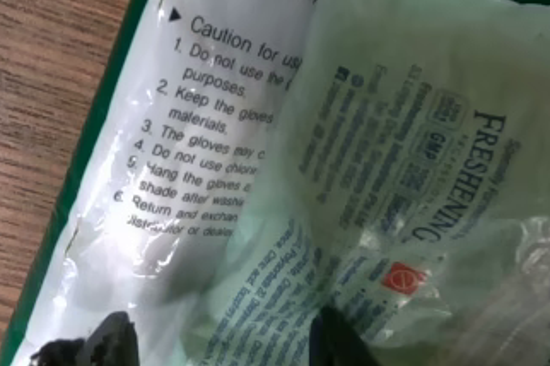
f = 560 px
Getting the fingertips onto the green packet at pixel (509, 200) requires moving 0.037m to the right, 0.035m up and 0.010m back.
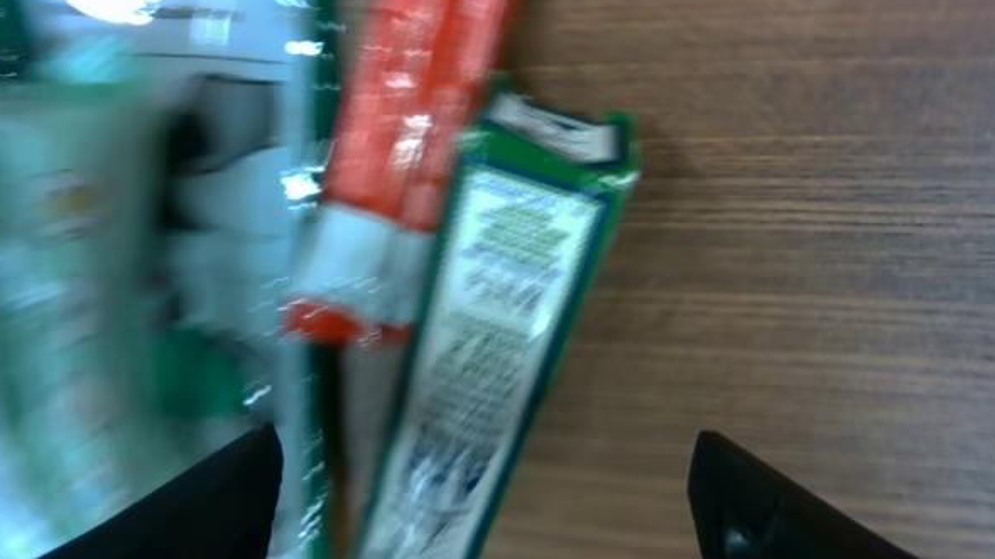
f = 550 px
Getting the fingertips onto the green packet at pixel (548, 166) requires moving 0.011m to the right, 0.046m up and 0.018m forward.
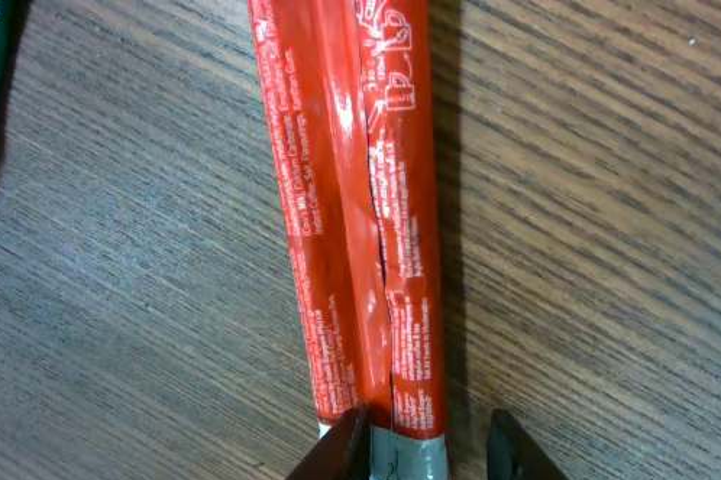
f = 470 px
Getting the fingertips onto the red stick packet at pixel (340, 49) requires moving 0.014m to the left, 0.070m up and 0.011m forward.
